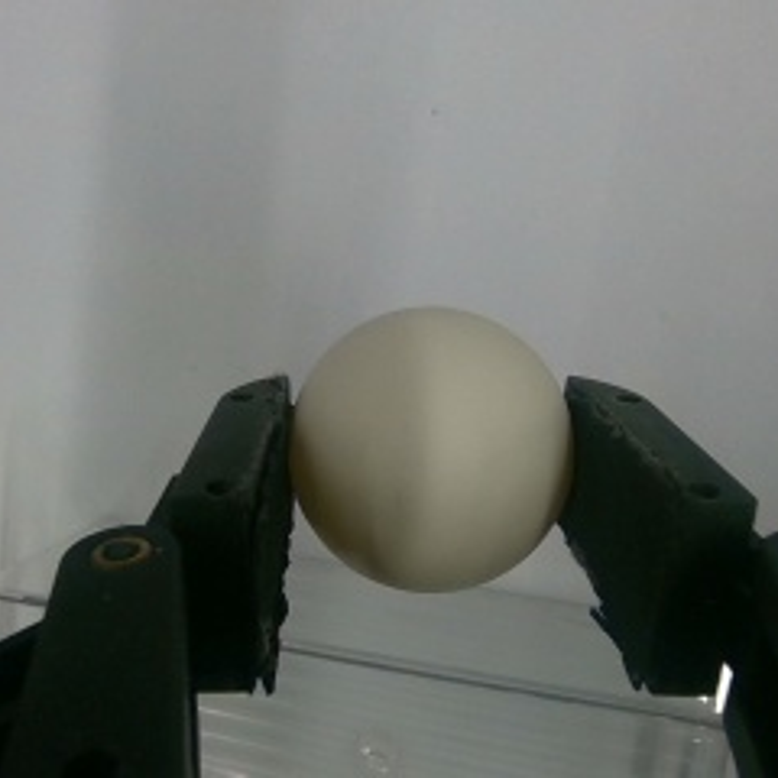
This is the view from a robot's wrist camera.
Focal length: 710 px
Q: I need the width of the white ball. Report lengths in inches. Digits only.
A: 1.4
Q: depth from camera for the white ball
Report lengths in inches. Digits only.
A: 3.1
